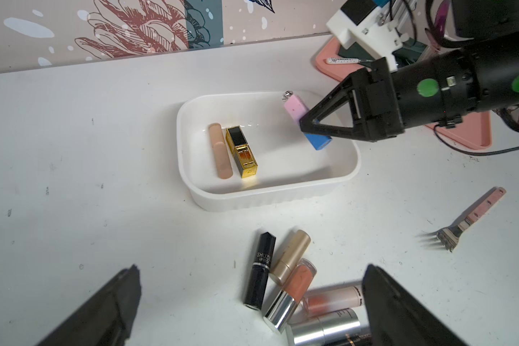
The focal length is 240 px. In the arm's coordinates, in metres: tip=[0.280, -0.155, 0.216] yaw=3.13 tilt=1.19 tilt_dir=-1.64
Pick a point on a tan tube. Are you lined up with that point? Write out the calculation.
Tan tube: at (223, 165)
Spot straight below the gripper: (223, 331)
Gap right in the picture ≈ -0.014 m
Gap up in the picture ≈ 0.180 m
Picture right, in the arm's axes = (cos(yaw), sin(yaw)) = (cos(3.13), sin(3.13)) = (-1.000, 0.012)
Picture up, in the arm's axes = (-sin(yaw), cos(yaw)) = (-0.012, -1.000)
Move = gap right × picture right + gap up × picture up = -0.014 × (-1.000, 0.012) + 0.180 × (-0.012, -1.000) = (0.012, -0.180) m
Target = tip + move = (0.280, -0.155) + (0.012, -0.180) = (0.292, -0.335) m
Distance to move = √(0.012² + (-0.180)²) = 0.180 m
Lined up (within 0.02 m)? 0.180 ≥ 0.02, so no
